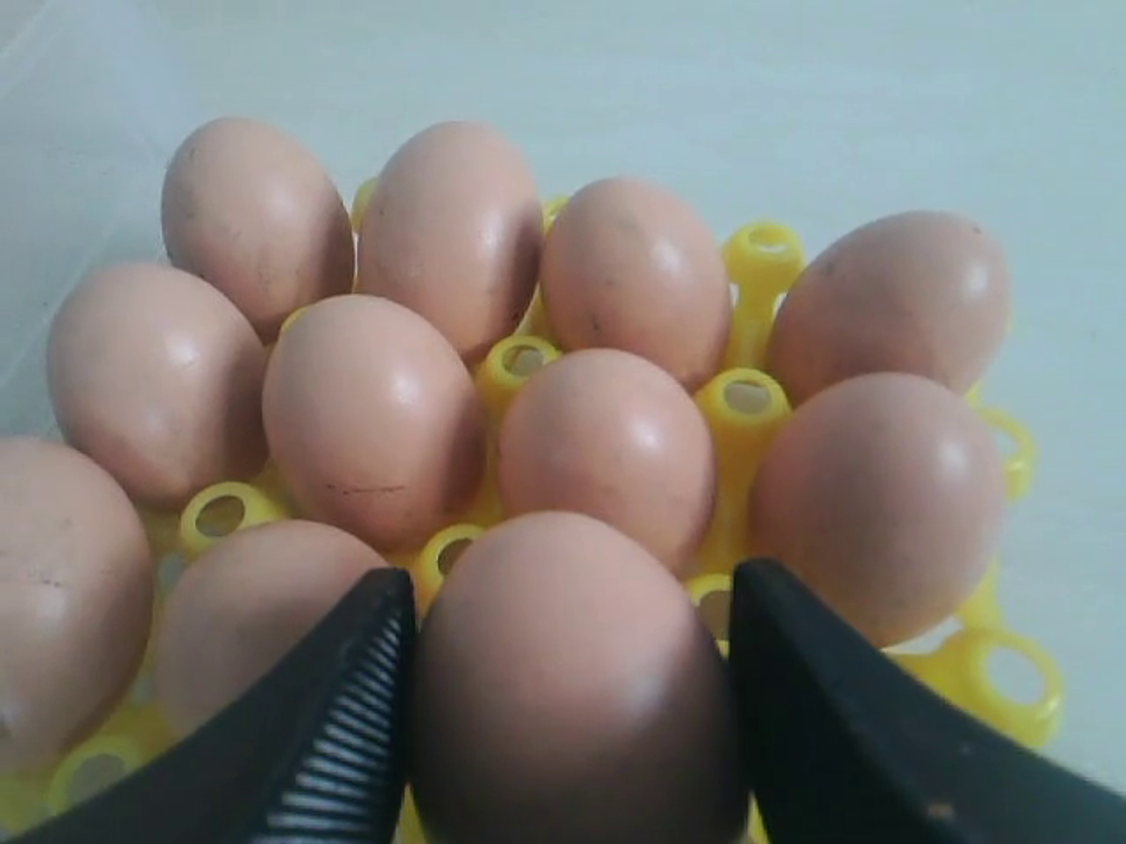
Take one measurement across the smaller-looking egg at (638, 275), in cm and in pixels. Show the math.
Actual size: about 4.3 cm
Endpoints: (546, 245), (731, 306)
Size in the image = sqrt((731 - 546)^2 + (306 - 245)^2) = 195 px
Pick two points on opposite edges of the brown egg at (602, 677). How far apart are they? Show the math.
Actual size: about 3.6 cm
Endpoints: (416, 677), (725, 677)
Size in the image = 725 - 416 = 309 px
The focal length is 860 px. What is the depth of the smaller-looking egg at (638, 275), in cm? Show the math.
Depth = focal length * actual size / size in the image = 860 * 4.3 / 195 = 19.0 cm
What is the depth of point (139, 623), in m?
0.16
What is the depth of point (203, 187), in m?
0.19
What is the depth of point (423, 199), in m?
0.19
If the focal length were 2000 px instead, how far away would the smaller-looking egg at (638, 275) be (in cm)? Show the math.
Depth = focal length * actual size / size in the image = 2000 * 4.3 / 195 = 44.1 cm
